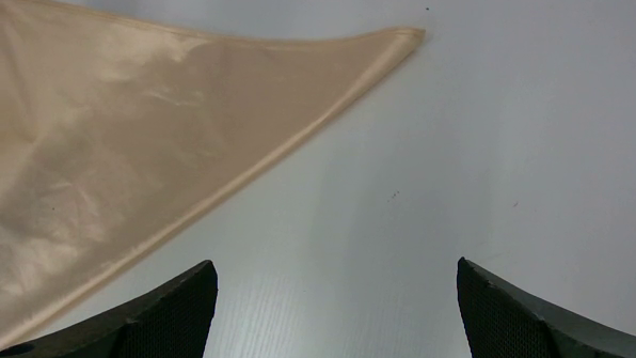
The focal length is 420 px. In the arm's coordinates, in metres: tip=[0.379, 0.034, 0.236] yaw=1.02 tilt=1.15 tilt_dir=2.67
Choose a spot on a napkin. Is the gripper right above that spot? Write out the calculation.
Napkin: pixel (139, 133)
Where the gripper would land: (383, 302)
Error right in the image ≈ -0.258 m
Error up in the image ≈ 0.185 m
Image right, in the arm's axes = (cos(yaw), sin(yaw)) = (cos(1.02), sin(1.02)) = (0.523, 0.852)
Image up, in the arm's axes = (-sin(yaw), cos(yaw)) = (-0.852, 0.523)
Move = error right × image right + error up × image up = -0.258 × (0.523, 0.852) + 0.185 × (-0.852, 0.523) = (-0.293, -0.123) m
Target = tip + move = (0.379, 0.034) + (-0.293, -0.123) = (0.086, -0.089) m
Distance to move = √((-0.293)² + (-0.123)²) = 0.318 m
Lined up (within 0.02 m)? 0.318 ≥ 0.02, so no
